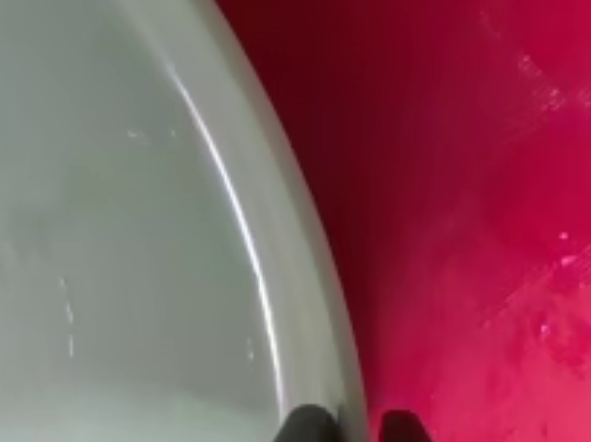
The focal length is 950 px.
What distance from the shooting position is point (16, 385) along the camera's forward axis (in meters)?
0.116

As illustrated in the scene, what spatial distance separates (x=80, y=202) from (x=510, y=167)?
47mm

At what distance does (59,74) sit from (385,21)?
35mm

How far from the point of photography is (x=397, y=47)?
0.098 meters

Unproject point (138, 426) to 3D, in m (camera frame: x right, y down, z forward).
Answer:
(-0.018, 0.023, 0.114)

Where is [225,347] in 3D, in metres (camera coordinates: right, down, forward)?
(-0.008, 0.014, 0.109)

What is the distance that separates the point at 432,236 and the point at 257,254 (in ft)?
0.063

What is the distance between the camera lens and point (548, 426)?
0.352ft

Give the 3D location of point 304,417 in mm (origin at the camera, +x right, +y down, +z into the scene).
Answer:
(1, 18, 91)

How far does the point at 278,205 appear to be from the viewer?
10.4cm

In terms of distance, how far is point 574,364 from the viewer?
0.104m

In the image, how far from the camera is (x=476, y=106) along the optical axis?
98 millimetres

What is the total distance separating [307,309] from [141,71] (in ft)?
0.105

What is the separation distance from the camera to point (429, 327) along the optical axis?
0.107 meters

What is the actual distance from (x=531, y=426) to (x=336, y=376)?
0.023 metres

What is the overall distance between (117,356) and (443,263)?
3.9 centimetres

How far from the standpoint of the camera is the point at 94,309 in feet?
0.363

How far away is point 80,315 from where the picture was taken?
0.111 meters
